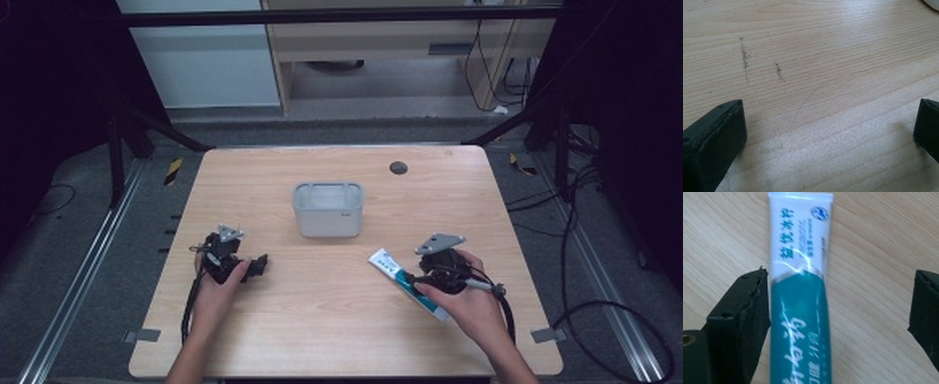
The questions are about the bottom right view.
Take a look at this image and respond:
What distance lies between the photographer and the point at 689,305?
6.36 inches

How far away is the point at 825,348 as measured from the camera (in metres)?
0.142

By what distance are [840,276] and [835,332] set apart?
0.119 feet

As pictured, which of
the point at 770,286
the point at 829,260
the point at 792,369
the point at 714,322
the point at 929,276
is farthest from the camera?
the point at 829,260

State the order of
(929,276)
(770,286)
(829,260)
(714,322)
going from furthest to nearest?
(829,260)
(770,286)
(929,276)
(714,322)

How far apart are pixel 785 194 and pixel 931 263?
0.370 feet

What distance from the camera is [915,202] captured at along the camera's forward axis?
0.201m

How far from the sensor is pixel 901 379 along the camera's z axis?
157mm

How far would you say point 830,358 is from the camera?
0.144 metres

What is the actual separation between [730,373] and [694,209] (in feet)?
0.486

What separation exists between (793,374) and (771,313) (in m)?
0.035

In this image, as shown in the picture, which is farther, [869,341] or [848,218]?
[848,218]

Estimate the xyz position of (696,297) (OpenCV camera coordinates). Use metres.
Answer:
(-0.070, 0.006, 0.163)

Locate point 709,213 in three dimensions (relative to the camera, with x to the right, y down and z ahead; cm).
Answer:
(-7.1, -5.2, 18.3)

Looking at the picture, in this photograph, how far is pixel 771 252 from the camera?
6.38 inches

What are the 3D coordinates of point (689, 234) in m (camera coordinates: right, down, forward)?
(-0.081, -0.036, 0.177)

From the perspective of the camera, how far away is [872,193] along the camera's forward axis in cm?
20.0

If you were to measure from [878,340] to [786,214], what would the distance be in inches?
3.87

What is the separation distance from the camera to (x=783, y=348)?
0.447 feet

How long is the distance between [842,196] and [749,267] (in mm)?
88

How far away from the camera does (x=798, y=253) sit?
15.9 cm

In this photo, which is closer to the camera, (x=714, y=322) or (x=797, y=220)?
(x=714, y=322)

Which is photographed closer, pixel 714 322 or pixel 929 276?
pixel 714 322
